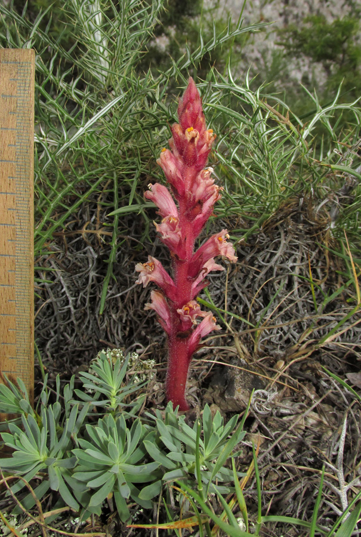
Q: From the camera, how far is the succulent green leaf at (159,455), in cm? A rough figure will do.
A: 30
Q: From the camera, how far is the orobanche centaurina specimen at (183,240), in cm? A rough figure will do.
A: 34
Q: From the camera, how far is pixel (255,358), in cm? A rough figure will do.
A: 43
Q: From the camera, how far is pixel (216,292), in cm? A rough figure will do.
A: 46
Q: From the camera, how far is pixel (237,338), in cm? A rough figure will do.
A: 44
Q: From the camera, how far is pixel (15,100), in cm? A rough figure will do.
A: 36
